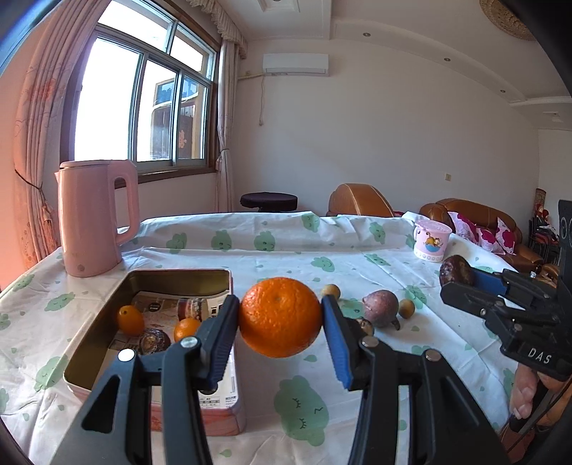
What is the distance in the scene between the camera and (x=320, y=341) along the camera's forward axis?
22.6 centimetres

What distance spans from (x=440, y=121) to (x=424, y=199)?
3.697ft

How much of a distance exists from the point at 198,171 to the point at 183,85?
0.898m

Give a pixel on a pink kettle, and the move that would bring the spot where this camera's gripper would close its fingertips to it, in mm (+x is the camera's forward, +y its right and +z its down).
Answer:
[94,218], offset (159, -337, -82)

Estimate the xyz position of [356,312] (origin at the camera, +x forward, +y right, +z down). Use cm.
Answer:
(27.6, 10.4, 9.2)

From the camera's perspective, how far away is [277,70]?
2023 millimetres

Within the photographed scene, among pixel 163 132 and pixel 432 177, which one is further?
pixel 432 177

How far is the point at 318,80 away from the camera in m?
2.061

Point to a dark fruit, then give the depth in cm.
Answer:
(153, 341), 17.1 cm

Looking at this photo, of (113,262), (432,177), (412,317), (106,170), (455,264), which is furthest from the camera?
(432,177)

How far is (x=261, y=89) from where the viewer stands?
7.179ft

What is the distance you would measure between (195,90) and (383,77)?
2226 mm

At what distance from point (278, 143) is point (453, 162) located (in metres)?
2.354

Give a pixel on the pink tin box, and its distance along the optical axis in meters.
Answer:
[214, 404], 0.142 meters

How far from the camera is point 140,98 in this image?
102.6 centimetres

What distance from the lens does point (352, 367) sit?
6.7 cm

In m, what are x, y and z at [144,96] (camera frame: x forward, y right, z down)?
(1.106, -1.000, -1.096)

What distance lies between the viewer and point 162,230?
0.431m

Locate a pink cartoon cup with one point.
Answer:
[430,244]

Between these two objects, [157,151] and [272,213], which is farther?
[157,151]

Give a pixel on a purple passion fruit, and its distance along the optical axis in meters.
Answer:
(380,307), 0.231 meters

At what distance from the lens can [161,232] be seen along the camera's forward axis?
0.429 meters
